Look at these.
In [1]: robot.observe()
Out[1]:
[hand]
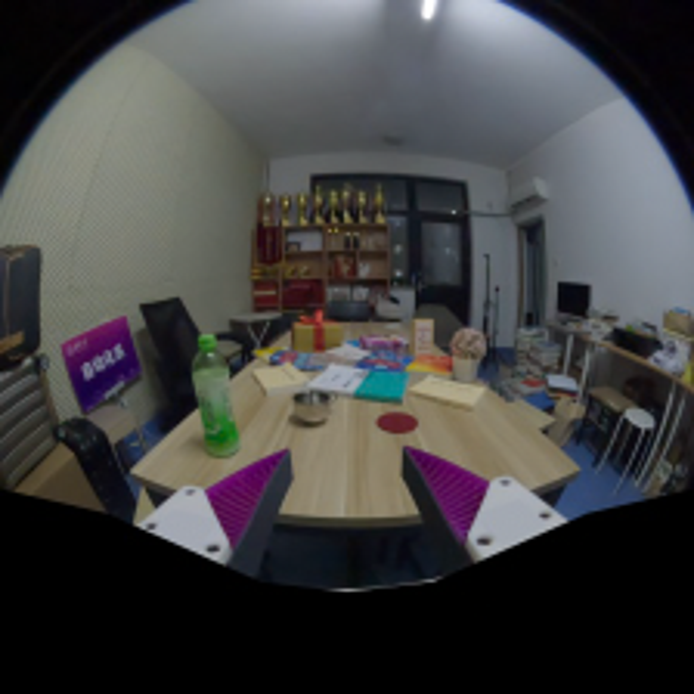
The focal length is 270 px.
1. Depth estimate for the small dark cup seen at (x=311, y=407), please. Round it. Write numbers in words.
Twenty-one inches.
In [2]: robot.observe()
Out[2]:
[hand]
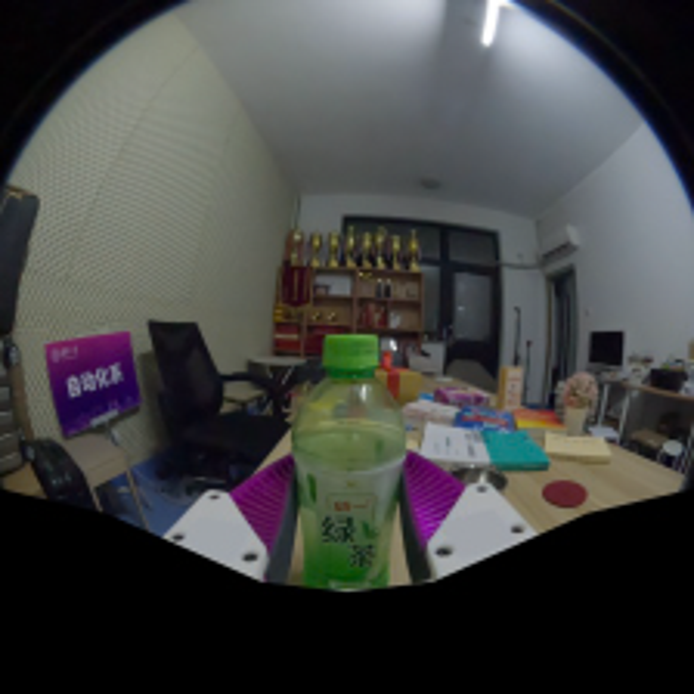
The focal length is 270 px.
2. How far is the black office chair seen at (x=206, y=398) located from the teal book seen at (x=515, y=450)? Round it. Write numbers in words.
Fifty-four inches.
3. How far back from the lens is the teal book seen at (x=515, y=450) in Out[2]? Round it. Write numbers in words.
Sixteen inches.
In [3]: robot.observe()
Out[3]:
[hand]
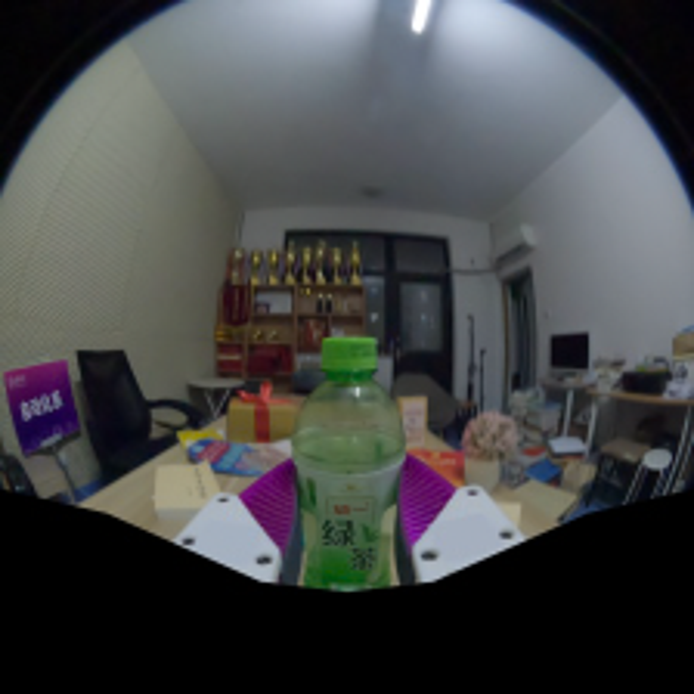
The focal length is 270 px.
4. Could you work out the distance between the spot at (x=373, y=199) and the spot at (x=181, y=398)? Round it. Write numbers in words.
One hundred twenty-five inches.
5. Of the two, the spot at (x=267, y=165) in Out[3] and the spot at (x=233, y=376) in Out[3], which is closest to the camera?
The spot at (x=267, y=165) in Out[3].
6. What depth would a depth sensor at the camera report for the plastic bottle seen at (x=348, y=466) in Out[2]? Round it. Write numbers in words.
Four inches.
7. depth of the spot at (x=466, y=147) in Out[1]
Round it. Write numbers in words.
One hundred one inches.
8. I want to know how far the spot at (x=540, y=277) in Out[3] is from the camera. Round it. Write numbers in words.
Ninety-six inches.
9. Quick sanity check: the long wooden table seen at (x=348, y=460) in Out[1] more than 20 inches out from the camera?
No.
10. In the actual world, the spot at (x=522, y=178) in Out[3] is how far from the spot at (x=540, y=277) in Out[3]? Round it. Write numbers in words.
Forty-seven inches.
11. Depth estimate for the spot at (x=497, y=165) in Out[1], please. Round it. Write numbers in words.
One hundred fourteen inches.
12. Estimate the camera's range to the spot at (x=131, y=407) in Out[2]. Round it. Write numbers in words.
Forty inches.
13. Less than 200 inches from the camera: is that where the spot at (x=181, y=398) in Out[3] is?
Yes.
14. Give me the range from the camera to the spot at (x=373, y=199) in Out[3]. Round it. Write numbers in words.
One hundred twenty-three inches.
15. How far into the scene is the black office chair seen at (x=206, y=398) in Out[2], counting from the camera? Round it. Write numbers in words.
Fifty inches.
